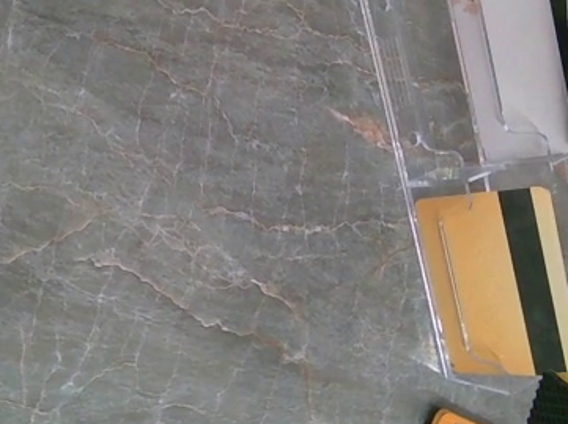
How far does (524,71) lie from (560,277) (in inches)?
3.38

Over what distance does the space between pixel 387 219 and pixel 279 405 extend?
93 millimetres

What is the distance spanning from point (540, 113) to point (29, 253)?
0.206 metres

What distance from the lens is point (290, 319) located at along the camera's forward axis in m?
0.258

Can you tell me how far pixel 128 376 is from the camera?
0.725ft

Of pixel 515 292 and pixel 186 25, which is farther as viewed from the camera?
pixel 515 292

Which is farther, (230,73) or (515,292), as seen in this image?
(515,292)

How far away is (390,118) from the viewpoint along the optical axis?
28.1 centimetres

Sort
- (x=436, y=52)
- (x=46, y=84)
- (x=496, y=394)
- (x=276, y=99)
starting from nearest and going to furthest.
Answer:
(x=46, y=84), (x=276, y=99), (x=436, y=52), (x=496, y=394)

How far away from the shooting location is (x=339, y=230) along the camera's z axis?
269 millimetres

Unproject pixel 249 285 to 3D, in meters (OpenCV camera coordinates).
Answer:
(-0.014, 0.029, 0.246)

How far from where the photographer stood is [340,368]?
0.274 m

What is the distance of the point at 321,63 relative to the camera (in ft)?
0.849

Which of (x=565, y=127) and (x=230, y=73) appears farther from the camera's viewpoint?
(x=565, y=127)

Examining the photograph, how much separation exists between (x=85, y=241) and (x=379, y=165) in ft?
0.441

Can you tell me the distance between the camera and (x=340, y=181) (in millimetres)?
268

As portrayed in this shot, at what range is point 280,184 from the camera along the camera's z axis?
0.251m

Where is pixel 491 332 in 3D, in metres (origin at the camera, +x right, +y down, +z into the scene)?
(0.091, 0.053, 0.288)

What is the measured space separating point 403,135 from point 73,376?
0.173 metres

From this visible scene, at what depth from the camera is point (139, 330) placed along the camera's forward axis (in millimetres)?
222

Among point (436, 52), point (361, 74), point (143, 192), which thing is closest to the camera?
point (143, 192)

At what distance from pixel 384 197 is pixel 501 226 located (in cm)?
4.9

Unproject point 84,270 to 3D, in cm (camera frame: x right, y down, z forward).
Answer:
(-6.9, 2.0, 21.0)
